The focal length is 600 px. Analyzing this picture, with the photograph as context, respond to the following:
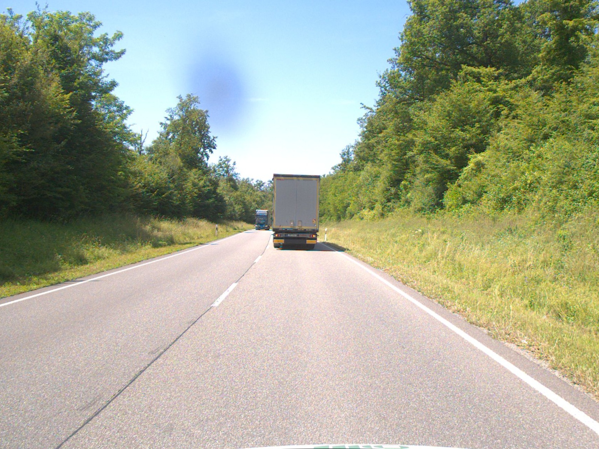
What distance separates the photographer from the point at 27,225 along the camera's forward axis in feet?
86.4

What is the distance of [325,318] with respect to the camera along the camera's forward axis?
31.8 feet

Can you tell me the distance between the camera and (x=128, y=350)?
7.37m

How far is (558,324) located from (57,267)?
15771 mm

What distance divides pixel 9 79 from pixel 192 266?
12.9 meters

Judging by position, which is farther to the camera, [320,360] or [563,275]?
[563,275]

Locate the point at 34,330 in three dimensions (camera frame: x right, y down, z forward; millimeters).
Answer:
(-3757, 1434, 8787)

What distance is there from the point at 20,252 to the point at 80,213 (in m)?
16.6

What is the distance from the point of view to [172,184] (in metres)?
66.2

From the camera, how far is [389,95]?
5544cm

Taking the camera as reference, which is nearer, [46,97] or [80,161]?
[46,97]

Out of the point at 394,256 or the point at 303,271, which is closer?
the point at 303,271

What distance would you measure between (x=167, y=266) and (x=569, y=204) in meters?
13.9

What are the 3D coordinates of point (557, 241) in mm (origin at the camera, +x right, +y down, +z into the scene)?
(7571, 478, 17388)

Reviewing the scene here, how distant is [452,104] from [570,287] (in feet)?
102

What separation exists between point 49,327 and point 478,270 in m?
11.0

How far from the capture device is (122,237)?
3470 centimetres

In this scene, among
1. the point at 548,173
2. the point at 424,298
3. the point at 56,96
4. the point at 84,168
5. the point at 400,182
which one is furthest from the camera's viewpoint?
the point at 400,182

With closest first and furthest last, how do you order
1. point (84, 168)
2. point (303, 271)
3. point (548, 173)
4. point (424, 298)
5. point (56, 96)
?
point (424, 298) → point (303, 271) → point (548, 173) → point (56, 96) → point (84, 168)

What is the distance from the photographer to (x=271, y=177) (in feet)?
107

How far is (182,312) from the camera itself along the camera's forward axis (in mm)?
10291

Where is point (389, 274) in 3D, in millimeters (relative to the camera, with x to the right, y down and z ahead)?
(2796, 1475, 18678)

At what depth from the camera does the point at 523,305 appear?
11696mm
